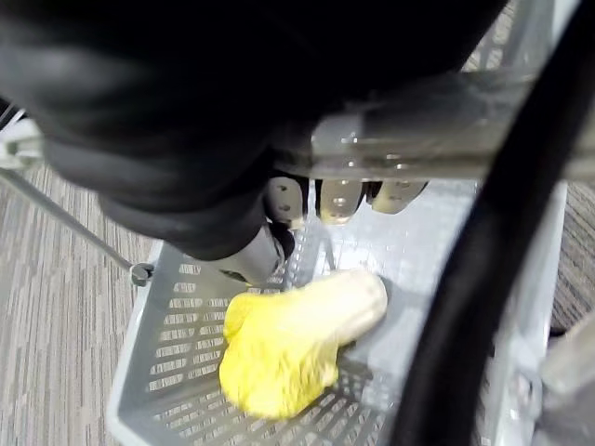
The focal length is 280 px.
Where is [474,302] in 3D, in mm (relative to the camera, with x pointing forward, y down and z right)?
(62, 15, 40)

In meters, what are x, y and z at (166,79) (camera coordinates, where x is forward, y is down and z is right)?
(0.047, -0.026, -0.021)

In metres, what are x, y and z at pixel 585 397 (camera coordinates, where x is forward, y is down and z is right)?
(0.157, 0.095, 0.172)

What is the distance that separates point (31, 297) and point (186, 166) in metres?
1.168

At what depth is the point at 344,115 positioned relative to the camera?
0.065 m

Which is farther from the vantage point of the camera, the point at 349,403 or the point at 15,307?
the point at 15,307

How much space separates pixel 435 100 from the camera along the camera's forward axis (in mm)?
60

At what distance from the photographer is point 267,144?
6.9 centimetres

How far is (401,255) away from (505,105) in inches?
12.38

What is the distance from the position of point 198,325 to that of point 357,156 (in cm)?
28.9

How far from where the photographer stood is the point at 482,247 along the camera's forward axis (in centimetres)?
6.1

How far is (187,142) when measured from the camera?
56 millimetres

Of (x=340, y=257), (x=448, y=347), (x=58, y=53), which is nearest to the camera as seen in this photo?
(x=58, y=53)

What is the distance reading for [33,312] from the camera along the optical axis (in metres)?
0.854

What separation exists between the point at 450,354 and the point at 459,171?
42 millimetres

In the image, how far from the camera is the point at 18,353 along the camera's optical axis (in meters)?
0.817

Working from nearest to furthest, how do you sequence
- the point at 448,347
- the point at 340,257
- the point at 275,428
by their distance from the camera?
the point at 448,347
the point at 275,428
the point at 340,257

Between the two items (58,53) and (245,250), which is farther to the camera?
(245,250)

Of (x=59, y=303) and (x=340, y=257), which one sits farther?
(x=59, y=303)

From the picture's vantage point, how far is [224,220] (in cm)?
7.4

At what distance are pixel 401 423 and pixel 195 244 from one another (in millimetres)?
69

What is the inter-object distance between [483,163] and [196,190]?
2.48 inches

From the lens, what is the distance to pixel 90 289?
0.820m
